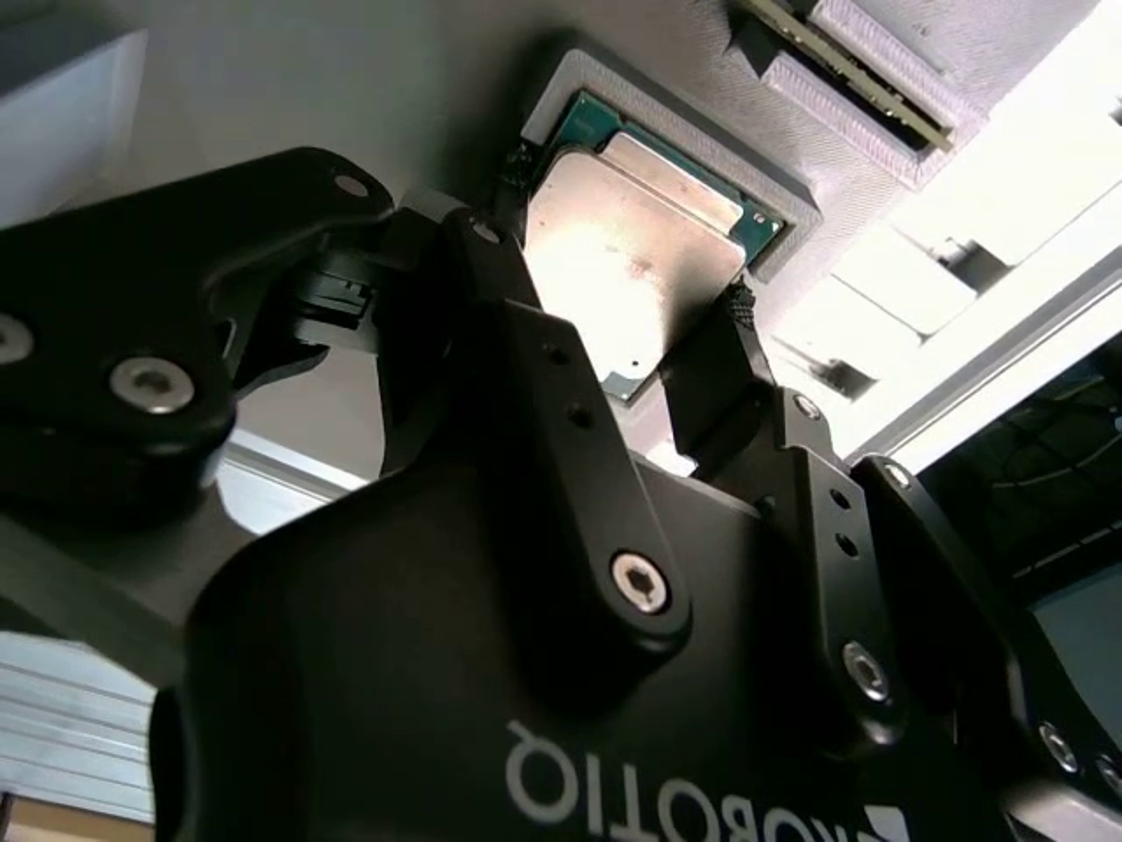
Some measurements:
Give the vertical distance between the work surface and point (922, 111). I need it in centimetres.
Relative to the work surface, the height of point (922, 111) is 2.8 cm.
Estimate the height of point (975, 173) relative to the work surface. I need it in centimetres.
Point (975, 173) is 0.0 cm above the work surface.
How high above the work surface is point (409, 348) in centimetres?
Relative to the work surface, the height of point (409, 348) is 4.6 cm.
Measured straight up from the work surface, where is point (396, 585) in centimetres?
Point (396, 585) is 10.3 cm above the work surface.
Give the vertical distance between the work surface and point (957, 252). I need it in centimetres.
Relative to the work surface, the height of point (957, 252) is 0.0 cm.
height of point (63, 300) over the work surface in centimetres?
Measured up from the work surface, point (63, 300) is at 8.2 cm.
